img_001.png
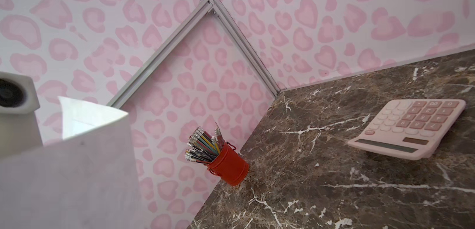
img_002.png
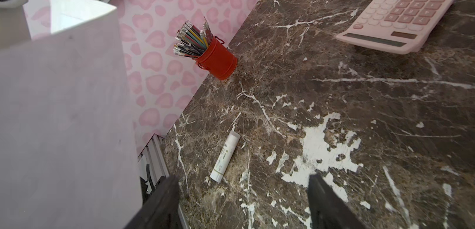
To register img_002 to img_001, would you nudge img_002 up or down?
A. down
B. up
A

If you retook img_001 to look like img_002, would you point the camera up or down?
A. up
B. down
B

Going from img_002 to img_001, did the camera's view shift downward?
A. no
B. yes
A

